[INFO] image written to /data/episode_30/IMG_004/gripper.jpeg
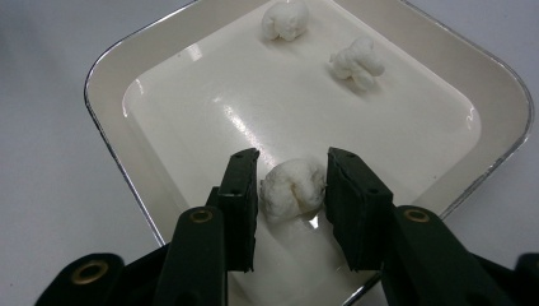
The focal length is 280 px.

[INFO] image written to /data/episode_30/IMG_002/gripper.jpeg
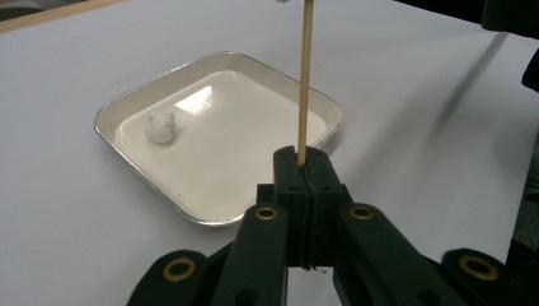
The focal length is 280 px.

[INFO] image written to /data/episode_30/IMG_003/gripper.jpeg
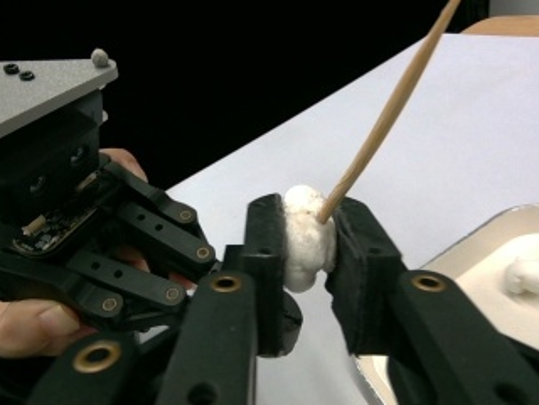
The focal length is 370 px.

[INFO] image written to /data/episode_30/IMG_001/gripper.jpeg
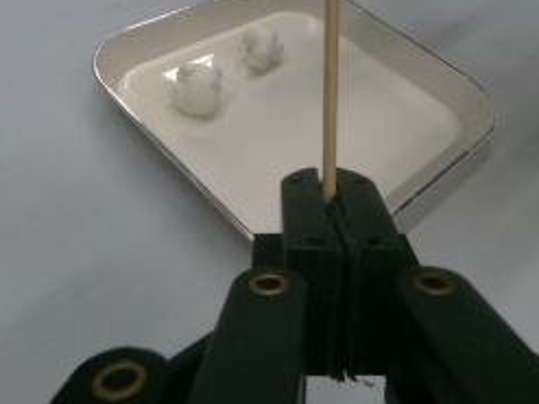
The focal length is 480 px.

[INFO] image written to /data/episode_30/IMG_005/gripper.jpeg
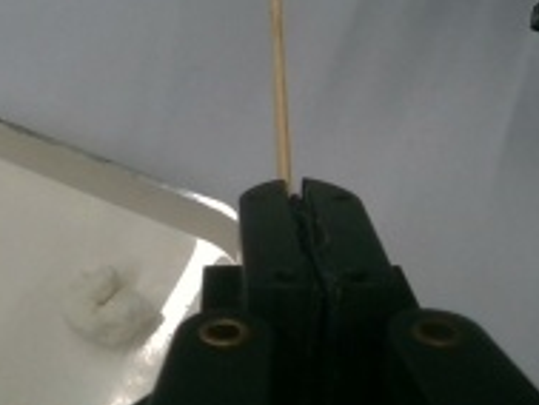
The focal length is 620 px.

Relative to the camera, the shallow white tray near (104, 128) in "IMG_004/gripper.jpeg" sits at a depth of 12 centimeters.
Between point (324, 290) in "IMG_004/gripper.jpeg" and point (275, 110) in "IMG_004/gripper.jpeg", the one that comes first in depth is point (324, 290) in "IMG_004/gripper.jpeg".
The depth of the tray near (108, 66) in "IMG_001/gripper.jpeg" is 21 centimeters.
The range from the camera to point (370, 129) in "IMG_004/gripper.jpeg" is 12 centimeters.
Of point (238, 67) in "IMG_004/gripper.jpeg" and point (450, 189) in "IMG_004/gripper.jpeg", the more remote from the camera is point (238, 67) in "IMG_004/gripper.jpeg".
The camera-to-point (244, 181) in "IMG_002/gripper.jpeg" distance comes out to 19 centimeters.
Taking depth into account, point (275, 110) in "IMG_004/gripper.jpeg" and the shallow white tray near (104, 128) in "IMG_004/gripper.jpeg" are 7 centimeters apart.
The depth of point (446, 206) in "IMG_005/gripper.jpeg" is 20 centimeters.
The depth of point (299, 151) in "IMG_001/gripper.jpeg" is 21 centimeters.
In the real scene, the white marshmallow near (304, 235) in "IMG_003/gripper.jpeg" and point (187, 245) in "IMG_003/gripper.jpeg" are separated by 7 centimeters, point to point.
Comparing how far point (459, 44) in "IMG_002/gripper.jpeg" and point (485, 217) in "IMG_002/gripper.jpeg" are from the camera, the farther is point (459, 44) in "IMG_002/gripper.jpeg".
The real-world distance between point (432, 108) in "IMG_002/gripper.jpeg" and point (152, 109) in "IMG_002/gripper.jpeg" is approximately 26 centimeters.
